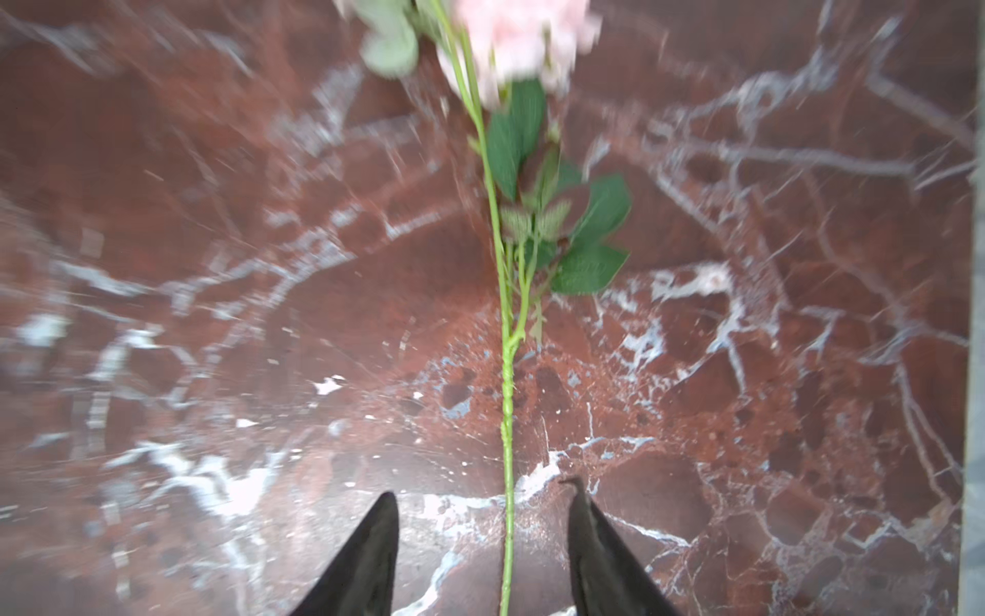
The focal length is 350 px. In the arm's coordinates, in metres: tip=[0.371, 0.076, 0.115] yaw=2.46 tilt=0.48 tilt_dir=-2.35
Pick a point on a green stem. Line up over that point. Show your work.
Green stem: at (506, 427)
Spot straight below the gripper: (474, 403)
Gap right in the image ≈ 0.019 m
Gap up in the image ≈ -0.013 m
Image right, in the arm's axes = (cos(yaw), sin(yaw)) = (cos(2.46), sin(2.46)) = (-0.777, 0.630)
Image up, in the arm's axes = (-sin(yaw), cos(yaw)) = (-0.630, -0.777)
Move = gap right × image right + gap up × image up = 0.019 × (-0.777, 0.630) + (-0.013) × (-0.630, -0.777) = (-0.007, 0.022) m
Target = tip + move = (0.371, 0.076) + (-0.007, 0.022) = (0.364, 0.098) m
Length of the move = √((-0.007)² + 0.022²) = 0.023 m
Already lined up (within 0.02 m)? 0.023 ≥ 0.02, so no
